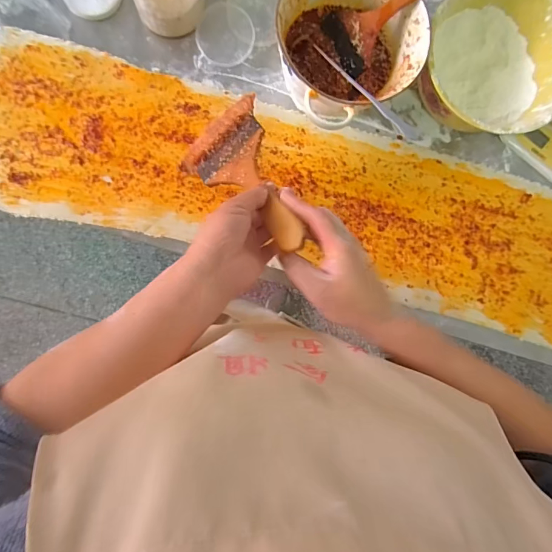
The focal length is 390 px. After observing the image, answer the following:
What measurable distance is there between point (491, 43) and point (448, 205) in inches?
9.92

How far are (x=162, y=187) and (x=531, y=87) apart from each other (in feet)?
1.809

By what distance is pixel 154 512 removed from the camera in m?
0.166

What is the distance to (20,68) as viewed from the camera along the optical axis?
1.667 feet

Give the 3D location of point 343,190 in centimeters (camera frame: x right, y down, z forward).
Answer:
(9.5, -12.8, 56.5)

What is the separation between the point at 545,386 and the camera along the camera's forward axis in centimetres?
148.0

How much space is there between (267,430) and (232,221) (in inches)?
7.37

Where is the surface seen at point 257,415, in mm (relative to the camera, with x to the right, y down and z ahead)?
(-11, 73, 216)

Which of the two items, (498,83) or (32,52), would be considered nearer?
(32,52)

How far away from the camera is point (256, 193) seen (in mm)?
374

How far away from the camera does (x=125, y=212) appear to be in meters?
0.533

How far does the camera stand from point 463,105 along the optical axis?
22.66 inches

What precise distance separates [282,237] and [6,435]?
0.838 feet

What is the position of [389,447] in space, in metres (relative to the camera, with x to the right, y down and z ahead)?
(0.058, 0.088, 0.217)

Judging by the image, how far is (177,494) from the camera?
0.171 metres

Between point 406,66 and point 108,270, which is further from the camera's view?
point 108,270

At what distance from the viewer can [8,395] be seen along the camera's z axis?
28.5 cm

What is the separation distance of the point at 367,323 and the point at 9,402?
0.287 metres

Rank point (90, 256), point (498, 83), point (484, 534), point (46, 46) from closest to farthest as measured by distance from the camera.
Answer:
1. point (484, 534)
2. point (46, 46)
3. point (498, 83)
4. point (90, 256)

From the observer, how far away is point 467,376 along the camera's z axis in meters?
0.351

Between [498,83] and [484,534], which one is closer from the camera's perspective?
[484,534]

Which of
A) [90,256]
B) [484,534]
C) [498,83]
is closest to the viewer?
[484,534]

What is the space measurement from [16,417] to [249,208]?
0.245 meters
